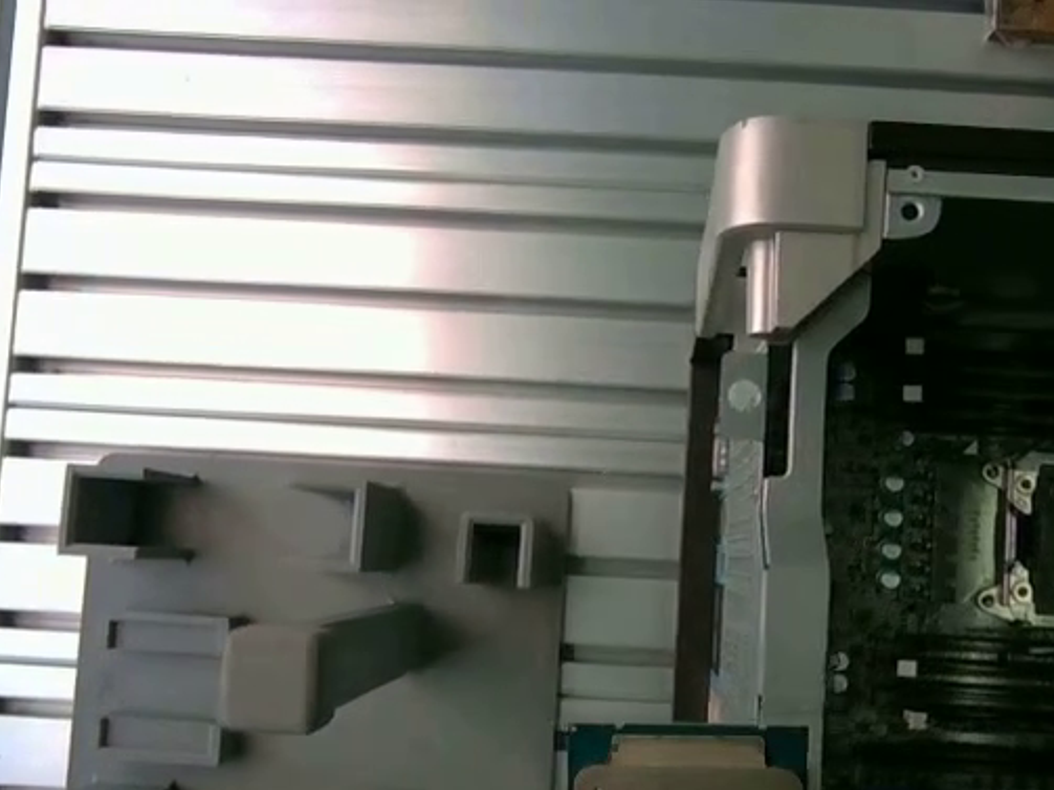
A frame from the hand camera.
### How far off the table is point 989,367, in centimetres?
Approx. 2 cm

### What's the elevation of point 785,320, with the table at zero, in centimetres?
Approx. 17 cm

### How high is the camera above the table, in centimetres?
Approx. 38 cm

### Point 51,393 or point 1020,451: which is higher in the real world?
Point 1020,451

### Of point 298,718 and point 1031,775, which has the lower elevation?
Point 1031,775

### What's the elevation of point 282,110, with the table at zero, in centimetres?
Approx. 0 cm

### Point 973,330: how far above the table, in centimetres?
Approx. 2 cm

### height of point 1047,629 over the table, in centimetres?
Approx. 2 cm

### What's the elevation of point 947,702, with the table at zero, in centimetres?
Approx. 2 cm

